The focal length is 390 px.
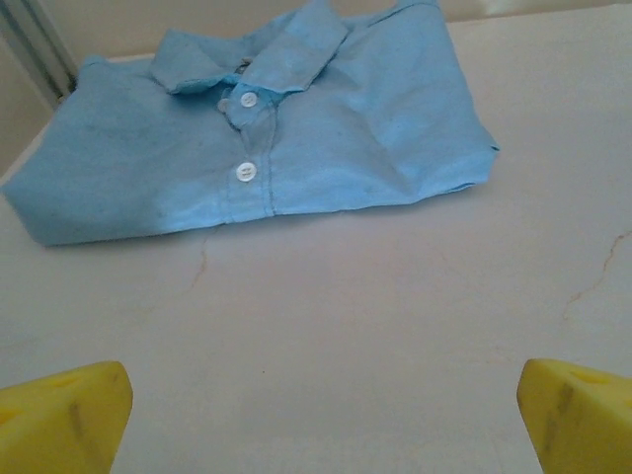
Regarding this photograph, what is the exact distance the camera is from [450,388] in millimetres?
156

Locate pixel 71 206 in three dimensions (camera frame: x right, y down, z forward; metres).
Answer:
(-0.141, -0.017, 0.222)

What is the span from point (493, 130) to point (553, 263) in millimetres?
114

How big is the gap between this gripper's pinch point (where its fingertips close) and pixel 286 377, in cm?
7.9

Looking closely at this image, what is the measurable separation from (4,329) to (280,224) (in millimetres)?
154

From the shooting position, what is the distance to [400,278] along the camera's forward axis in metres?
0.19

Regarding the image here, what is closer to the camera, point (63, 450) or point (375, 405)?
point (63, 450)

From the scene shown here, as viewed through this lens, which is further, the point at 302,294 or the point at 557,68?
the point at 557,68

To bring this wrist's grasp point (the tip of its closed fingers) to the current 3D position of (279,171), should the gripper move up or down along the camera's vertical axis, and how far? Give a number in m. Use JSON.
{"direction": "up", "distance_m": 0.070}

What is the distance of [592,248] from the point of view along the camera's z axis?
19.3cm

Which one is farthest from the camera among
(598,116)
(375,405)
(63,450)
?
(598,116)

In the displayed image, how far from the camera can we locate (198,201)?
0.21m

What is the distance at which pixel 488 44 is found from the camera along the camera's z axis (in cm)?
34.9

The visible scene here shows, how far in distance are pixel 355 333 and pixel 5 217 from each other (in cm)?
24.7

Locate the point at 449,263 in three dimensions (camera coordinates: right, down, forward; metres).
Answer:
(0.068, 0.014, 0.197)

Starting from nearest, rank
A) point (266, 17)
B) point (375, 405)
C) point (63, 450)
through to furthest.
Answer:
point (63, 450), point (375, 405), point (266, 17)

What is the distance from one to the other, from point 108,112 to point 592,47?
38.7cm

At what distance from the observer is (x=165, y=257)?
0.22 m

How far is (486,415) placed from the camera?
0.15 m

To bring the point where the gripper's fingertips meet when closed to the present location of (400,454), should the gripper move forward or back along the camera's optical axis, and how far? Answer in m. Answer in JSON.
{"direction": "forward", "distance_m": 0.050}

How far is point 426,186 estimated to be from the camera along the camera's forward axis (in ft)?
0.71

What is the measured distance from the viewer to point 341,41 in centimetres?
28.6

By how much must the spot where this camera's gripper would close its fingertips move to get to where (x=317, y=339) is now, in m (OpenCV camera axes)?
(-0.001, 0.012, 0.083)

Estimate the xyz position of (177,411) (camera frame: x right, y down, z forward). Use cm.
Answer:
(-5.9, 7.4, 16.2)

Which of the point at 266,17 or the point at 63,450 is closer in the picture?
the point at 63,450

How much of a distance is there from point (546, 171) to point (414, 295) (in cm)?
12.3

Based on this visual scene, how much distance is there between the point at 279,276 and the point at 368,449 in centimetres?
9.2
